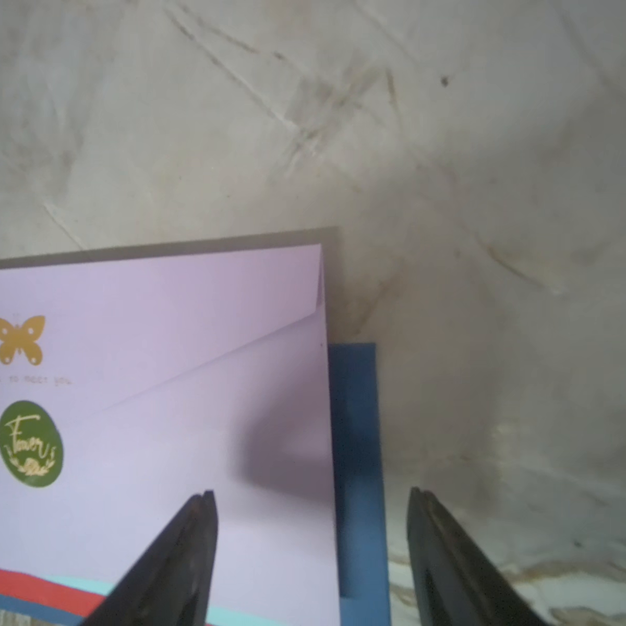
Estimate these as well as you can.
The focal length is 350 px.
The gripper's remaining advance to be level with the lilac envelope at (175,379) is 3 cm.
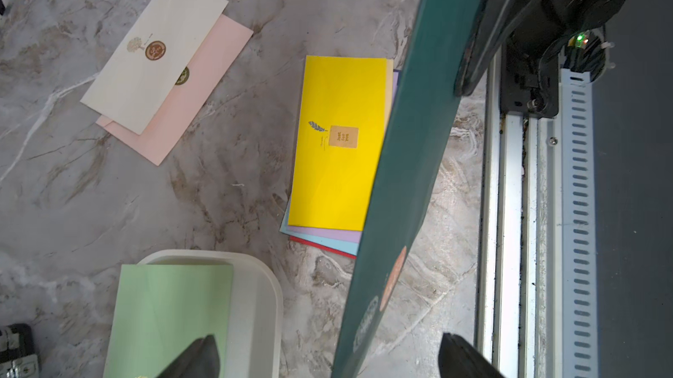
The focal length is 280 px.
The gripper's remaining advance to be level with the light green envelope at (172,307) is 14 cm.
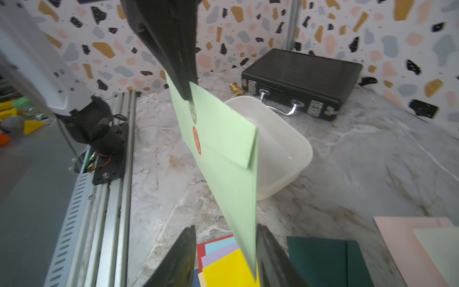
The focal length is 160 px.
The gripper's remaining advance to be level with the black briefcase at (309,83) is 39 cm.
